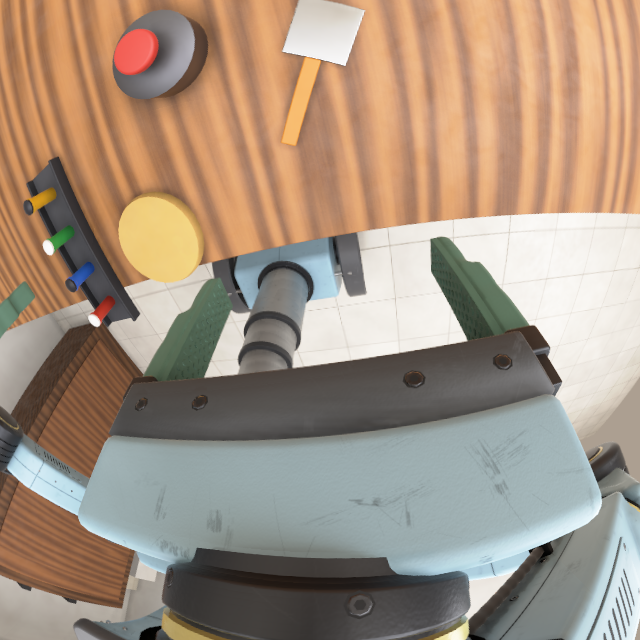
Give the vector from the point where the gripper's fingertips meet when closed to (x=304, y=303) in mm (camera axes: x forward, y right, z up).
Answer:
(756, -50, 26)

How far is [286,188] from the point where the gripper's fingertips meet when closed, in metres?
0.225

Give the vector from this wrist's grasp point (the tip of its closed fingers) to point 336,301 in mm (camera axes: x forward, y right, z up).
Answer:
(1350, 82, 70)

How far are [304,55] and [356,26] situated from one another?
0.065 m

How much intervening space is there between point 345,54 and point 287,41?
0.206ft

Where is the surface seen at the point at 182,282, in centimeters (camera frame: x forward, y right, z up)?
(147.4, -74.4, 20.3)

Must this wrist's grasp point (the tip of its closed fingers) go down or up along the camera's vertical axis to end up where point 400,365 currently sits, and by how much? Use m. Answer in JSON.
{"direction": "down", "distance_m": 0.034}

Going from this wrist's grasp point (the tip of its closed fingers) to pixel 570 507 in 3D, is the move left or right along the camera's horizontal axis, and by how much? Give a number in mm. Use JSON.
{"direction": "right", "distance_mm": 38}

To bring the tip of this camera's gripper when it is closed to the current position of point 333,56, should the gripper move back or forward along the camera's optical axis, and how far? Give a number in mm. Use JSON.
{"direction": "forward", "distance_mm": 70}

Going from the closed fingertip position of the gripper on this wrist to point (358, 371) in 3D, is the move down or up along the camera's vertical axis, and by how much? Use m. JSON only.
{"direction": "down", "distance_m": 0.036}

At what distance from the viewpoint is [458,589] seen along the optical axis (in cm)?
3.0

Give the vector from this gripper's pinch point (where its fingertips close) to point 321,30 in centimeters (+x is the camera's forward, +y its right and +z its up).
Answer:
(5.0, -0.1, 27.4)

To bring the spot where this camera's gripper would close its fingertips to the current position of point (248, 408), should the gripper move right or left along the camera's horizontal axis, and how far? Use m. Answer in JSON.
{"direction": "left", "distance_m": 0.018}

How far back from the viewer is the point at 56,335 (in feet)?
5.768

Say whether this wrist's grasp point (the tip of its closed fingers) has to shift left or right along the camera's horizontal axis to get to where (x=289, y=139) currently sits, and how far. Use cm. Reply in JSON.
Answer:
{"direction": "left", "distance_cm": 3.6}

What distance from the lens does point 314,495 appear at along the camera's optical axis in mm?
43

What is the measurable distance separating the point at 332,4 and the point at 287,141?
172 millimetres

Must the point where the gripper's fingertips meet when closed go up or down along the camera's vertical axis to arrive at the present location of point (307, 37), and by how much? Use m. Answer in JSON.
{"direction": "up", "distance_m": 0.268}

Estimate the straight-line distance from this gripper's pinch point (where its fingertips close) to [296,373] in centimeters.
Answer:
9.1

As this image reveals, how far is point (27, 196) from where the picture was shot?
310mm
